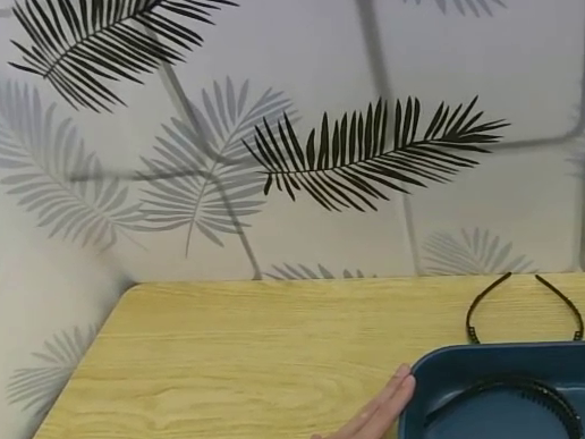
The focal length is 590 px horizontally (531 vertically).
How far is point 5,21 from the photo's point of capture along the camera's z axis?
0.587 meters

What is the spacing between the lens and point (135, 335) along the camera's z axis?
0.755 m

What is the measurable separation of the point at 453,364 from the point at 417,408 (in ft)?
0.187

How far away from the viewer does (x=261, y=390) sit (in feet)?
2.060

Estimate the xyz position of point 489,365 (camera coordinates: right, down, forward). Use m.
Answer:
(0.191, 0.160, 0.547)

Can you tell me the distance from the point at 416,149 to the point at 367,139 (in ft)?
0.169

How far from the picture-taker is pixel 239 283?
77.8 cm

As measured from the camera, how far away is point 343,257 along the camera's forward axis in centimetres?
72.4

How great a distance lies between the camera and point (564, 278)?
63.1cm

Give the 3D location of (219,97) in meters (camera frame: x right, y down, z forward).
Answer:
(-0.066, -0.130, 0.604)

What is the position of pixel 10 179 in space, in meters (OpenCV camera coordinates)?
(-0.271, -0.043, 0.671)

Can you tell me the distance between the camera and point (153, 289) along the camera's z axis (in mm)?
825

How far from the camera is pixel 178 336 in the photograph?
0.726m

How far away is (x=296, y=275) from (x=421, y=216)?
19.0 cm

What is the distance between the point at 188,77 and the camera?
0.591 meters
